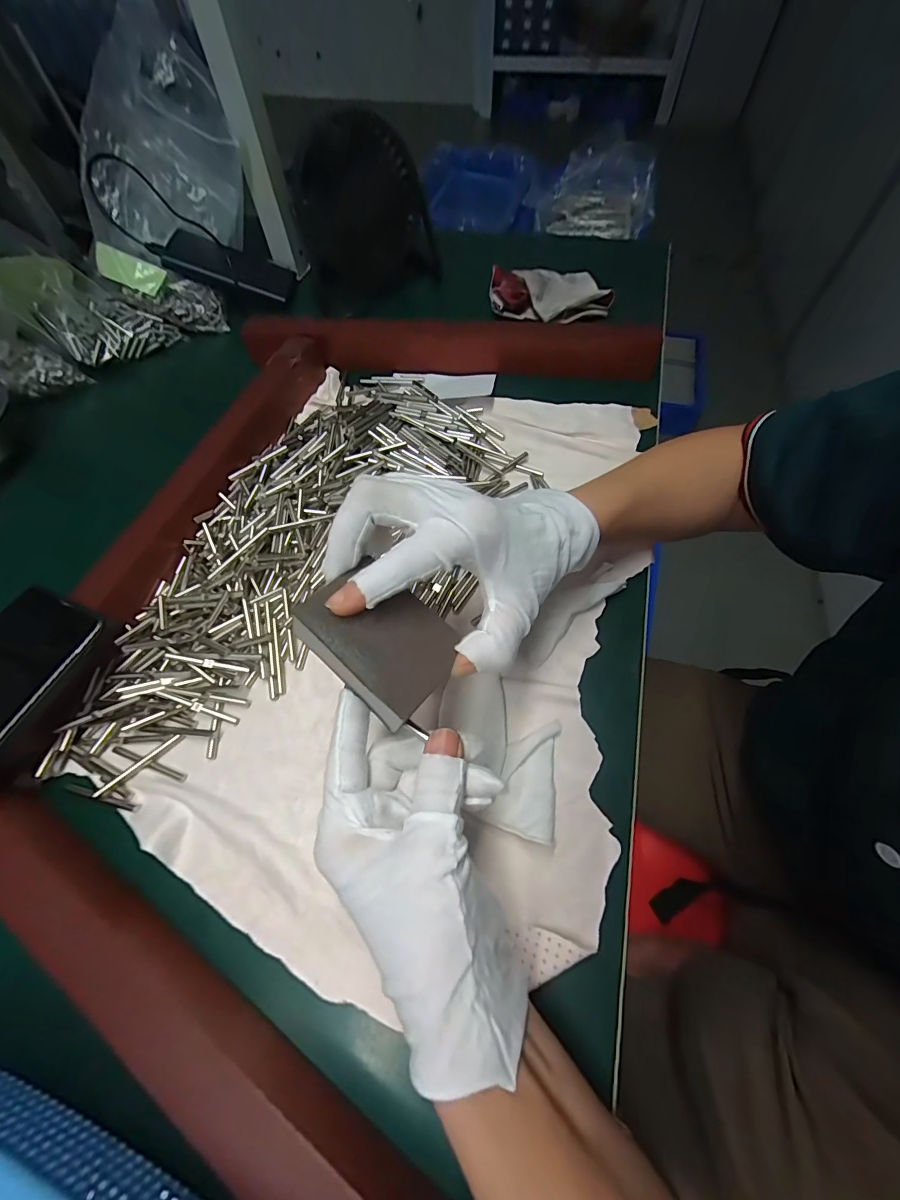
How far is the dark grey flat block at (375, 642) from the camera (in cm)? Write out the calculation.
Edge pixels: (318, 588), (429, 698)
Actual size ~ 7.1 cm
Size in pixels = sqrt((429 - 318)**2 + (698 - 588)**2) = 156 px
Focal length ~ 440 px
Depth = focal length * actual size / size in pixels = 440 * 7.1 / 156 = 20.0 cm
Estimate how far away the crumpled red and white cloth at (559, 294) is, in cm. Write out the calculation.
Edge pixels: (489, 291), (613, 300)
Actual size ~ 13.6 cm
Size in pixels = sqrt((613 - 489)**2 + (300 - 291)**2) = 124 px
Depth = focal length * actual size / size in pixels = 440 * 13.6 / 124 = 48.3 cm
